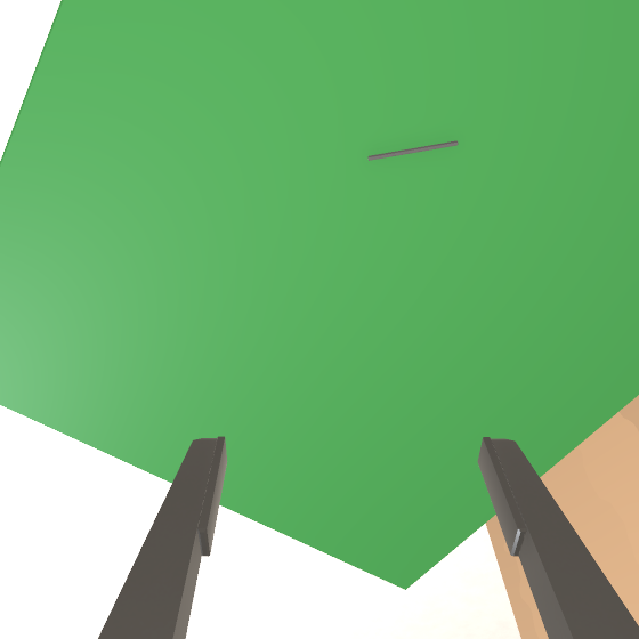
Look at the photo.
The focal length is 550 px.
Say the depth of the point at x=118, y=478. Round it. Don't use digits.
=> one hundred seventy-two centimetres
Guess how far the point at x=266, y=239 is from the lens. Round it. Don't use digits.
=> forty-three centimetres
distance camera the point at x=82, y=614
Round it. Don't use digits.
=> two hundred six centimetres
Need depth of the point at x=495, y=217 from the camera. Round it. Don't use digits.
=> forty-two centimetres
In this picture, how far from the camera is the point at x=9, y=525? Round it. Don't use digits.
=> one hundred eighty-three centimetres
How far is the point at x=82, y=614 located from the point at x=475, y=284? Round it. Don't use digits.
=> two hundred twenty-one centimetres
